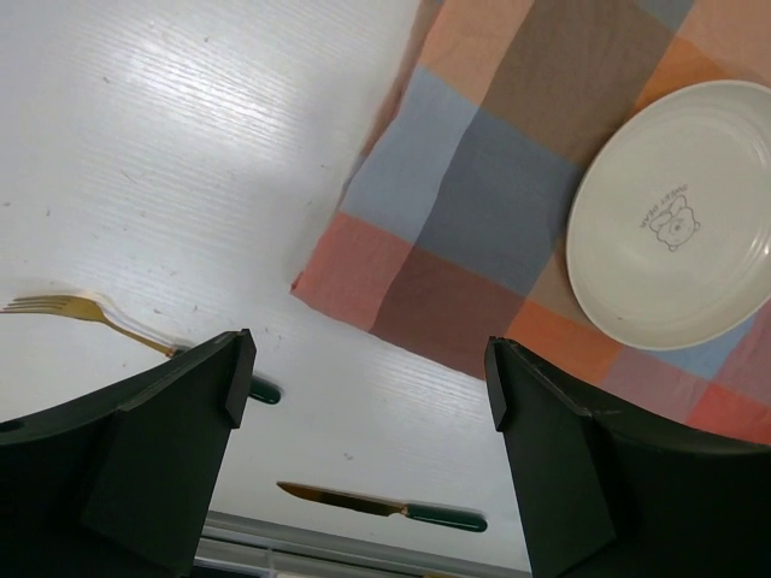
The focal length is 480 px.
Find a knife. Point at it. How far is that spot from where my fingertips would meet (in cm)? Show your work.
Where the fingertips would meet: pixel (366, 346), depth ~ 14.9 cm
Knife: pixel (446, 517), depth ~ 42.9 cm
Forward = object depth - fingertip depth = 42.9 - 14.9 = 28.0 cm
Right of the fingertips ~ 6.1 cm
Down from the fingertips ~ 18.7 cm
Total distance = sqrt(forward**2 + right**2 + down**2) = sqrt(28.0**2 + 6.1**2 + 18.7**2) = 34.2 cm
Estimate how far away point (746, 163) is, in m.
0.350
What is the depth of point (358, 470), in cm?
40.3
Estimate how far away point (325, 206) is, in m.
0.325
